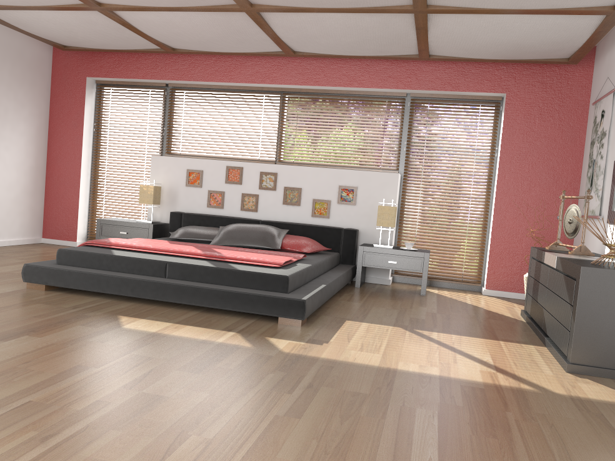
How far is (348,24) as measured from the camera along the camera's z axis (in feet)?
15.4

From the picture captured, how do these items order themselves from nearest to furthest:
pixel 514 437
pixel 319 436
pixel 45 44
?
pixel 319 436 < pixel 514 437 < pixel 45 44

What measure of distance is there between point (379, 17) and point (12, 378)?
12.1ft

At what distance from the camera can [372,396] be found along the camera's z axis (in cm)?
247

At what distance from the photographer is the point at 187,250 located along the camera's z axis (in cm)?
441

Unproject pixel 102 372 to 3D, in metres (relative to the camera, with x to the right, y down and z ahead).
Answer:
(-0.92, 0.64, 2.48)

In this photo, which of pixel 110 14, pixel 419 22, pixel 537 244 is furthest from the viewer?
pixel 537 244

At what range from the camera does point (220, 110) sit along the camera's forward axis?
6676 millimetres

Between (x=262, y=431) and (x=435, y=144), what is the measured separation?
4.72 m

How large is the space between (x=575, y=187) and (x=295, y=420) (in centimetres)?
457

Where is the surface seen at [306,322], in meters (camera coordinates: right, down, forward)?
(-0.01, 0.64, 3.84)

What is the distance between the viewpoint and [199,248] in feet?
15.2

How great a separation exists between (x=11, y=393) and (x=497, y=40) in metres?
4.39

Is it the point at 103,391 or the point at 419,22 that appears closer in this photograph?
the point at 103,391

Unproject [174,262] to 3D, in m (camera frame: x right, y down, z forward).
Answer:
(-0.97, 0.23, 4.03)

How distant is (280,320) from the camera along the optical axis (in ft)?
12.2

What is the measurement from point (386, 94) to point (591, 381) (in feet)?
13.0

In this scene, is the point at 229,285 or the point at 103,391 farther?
the point at 229,285

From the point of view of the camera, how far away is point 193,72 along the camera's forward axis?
6481 millimetres

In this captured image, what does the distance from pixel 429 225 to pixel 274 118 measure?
2.16m

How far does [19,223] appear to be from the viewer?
662cm

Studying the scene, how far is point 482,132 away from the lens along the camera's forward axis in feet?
19.5

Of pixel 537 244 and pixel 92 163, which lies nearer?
pixel 537 244
